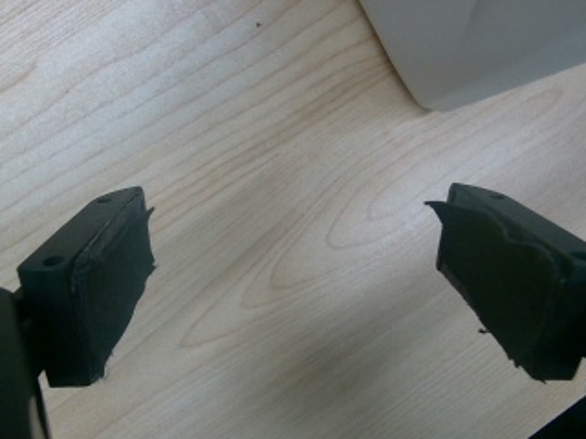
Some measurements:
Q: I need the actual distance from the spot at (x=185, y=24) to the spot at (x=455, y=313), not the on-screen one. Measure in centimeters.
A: ~17.5 cm
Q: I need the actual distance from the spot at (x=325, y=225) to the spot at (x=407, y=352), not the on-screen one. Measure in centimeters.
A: ~7.1 cm
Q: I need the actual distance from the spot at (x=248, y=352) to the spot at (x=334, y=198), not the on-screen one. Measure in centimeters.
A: ~7.8 cm
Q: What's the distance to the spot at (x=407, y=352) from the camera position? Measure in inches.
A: ~7.3 in
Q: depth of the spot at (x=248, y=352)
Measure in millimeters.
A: ~174 mm
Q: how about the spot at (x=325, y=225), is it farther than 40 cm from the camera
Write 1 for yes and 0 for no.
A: 0
